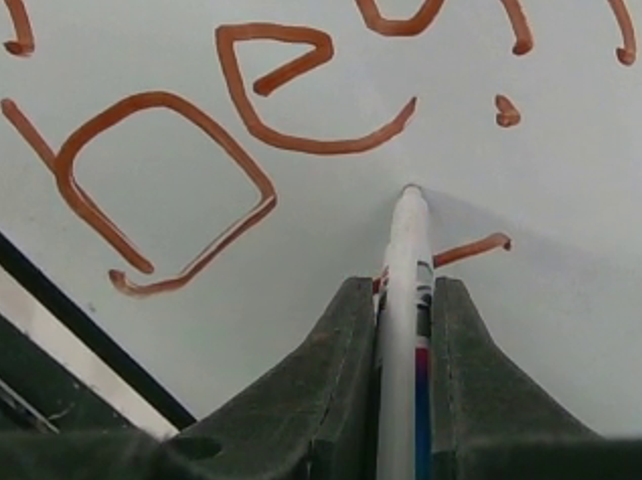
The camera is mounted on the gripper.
Measured from the camera, the closer of the spot at pixel x=262, y=19 and the white marker at x=402, y=312 is the white marker at x=402, y=312.
The direct distance between the spot at pixel x=373, y=312 and the white marker at x=402, y=312 works out to 0.6cm.
The real-world distance between the spot at pixel x=574, y=177 and the spot at pixel x=1, y=148 is approximately 12.8cm.
The scene depth at the spot at pixel x=1, y=148 is 17.8cm.
The spot at pixel x=574, y=177 appears at a camera distance of 18.5cm.
From where the picture was taken, the spot at pixel x=634, y=152 is about 18.2cm away.
